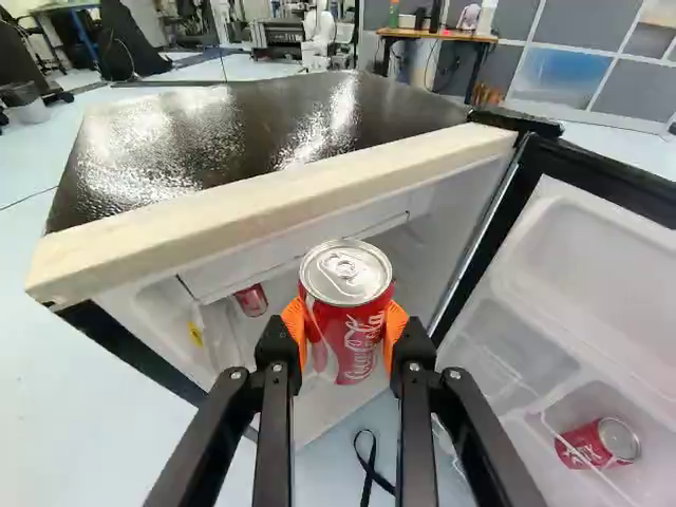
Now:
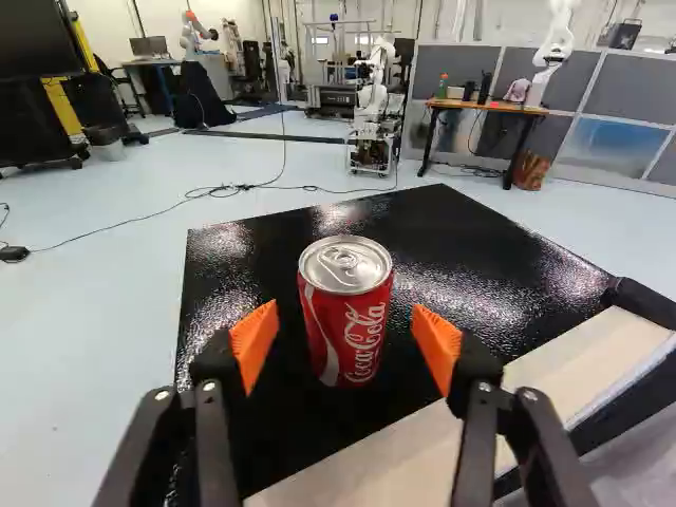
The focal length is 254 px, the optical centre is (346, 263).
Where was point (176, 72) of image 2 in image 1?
[95, 16]
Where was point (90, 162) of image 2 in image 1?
[11, 127]
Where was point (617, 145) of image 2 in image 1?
[565, 75]
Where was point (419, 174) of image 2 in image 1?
hidden
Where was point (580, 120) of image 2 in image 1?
[530, 50]
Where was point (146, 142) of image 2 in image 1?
[71, 100]
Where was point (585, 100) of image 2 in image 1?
[535, 28]
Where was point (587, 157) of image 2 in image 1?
[537, 90]
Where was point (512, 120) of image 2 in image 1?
[465, 51]
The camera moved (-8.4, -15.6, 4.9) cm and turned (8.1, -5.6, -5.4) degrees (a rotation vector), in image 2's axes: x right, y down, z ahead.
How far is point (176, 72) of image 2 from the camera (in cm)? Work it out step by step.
In image 1: (95, 16)
Lens distortion: too large to triangulate
Estimated depth ≈ 505.2 cm
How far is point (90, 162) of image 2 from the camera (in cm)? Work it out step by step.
In image 1: (11, 127)
Lens distortion: too large to triangulate
Estimated depth ≈ 312.1 cm
